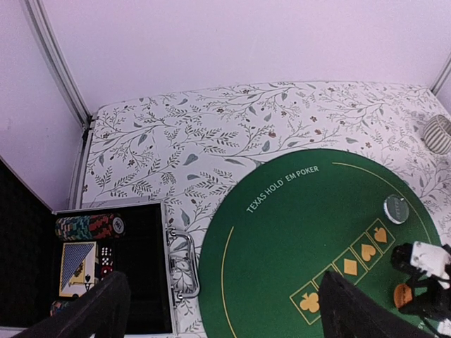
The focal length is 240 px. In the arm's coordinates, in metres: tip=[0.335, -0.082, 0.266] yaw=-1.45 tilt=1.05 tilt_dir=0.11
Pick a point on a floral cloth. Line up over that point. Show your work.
Floral cloth: at (179, 149)
Spot straight below the gripper: (220, 304)
Offset right in the image ≈ -0.082 m
Offset up in the image ≈ 0.278 m
Image right, in the arm's axes = (cos(yaw), sin(yaw)) = (cos(-1.45), sin(-1.45)) = (0.121, -0.993)
Image up, in the arm's axes = (-sin(yaw), cos(yaw)) = (0.993, 0.121)
Move = offset right × image right + offset up × image up = -0.082 × (0.121, -0.993) + 0.278 × (0.993, 0.121) = (0.266, 0.115) m
New position = tip + move = (0.335, -0.082) + (0.266, 0.115) = (0.601, 0.033) m
Length of the move = √(0.266² + 0.115²) = 0.290 m
Already lined up (within 0.02 m)? 0.290 ≥ 0.02, so no
